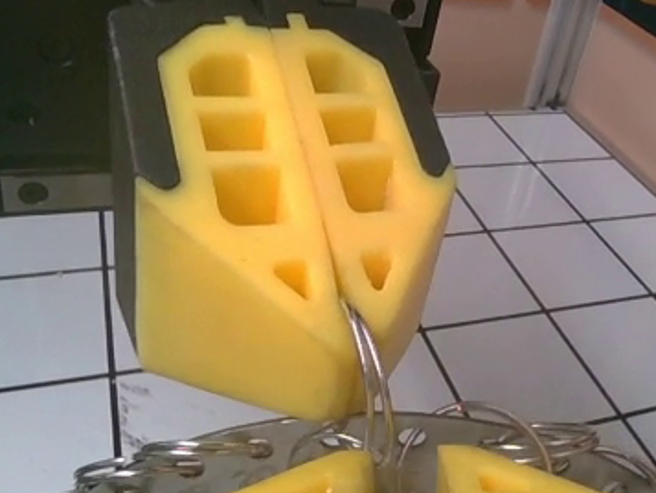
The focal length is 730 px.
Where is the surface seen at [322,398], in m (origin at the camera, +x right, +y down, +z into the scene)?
(-0.001, 0.021, 0.101)

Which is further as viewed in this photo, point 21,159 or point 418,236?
point 21,159

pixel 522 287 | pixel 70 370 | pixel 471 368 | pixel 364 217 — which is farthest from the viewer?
pixel 522 287

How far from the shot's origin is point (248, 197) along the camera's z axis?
0.11m

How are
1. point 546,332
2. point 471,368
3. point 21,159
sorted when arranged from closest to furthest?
point 21,159 → point 471,368 → point 546,332

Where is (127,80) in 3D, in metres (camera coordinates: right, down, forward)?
(-0.030, -0.025, 0.111)

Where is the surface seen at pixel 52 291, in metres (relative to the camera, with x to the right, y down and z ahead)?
(-0.180, 0.029, 0.495)

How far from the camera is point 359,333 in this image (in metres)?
0.10

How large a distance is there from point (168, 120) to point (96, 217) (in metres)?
0.48

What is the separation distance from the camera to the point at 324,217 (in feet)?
0.35

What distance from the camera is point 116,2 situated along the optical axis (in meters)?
0.14

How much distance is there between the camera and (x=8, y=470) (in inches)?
15.28

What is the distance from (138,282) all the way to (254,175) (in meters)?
0.02

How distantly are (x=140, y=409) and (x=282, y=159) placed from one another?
1.142 ft

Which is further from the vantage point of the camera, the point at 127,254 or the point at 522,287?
the point at 522,287

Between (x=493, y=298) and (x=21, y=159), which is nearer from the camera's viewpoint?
(x=21, y=159)

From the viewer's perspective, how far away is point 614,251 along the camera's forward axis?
0.60 metres

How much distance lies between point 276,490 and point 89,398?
14.87 inches

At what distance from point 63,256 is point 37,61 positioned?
1.341 feet

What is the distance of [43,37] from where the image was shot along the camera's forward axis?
0.449 ft

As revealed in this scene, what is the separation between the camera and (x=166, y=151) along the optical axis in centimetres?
10.5

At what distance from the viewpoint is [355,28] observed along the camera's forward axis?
0.13 metres
